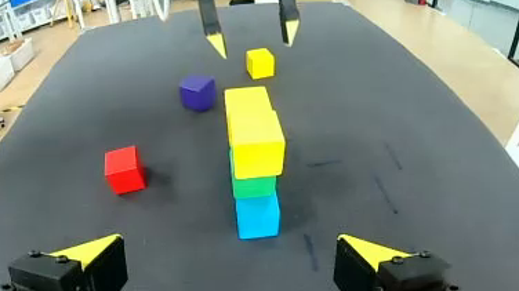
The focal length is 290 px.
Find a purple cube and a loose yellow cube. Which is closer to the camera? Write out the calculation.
Purple cube: at (198, 93), depth: about 32.4 cm
Loose yellow cube: at (260, 64), depth: about 38.2 cm
Compare the depths: 32.4 < 38.2
Answer: purple cube
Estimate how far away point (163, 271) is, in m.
0.20
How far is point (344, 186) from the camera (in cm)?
24.8
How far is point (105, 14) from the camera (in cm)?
334.5
